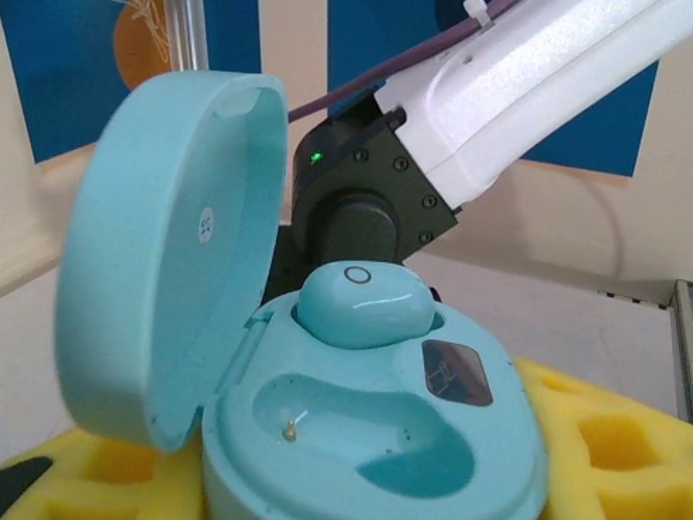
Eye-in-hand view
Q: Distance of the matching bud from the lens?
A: ~7.9 cm.
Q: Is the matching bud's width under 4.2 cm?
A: Yes.
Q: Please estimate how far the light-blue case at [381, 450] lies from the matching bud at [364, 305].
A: ~2.0 cm.
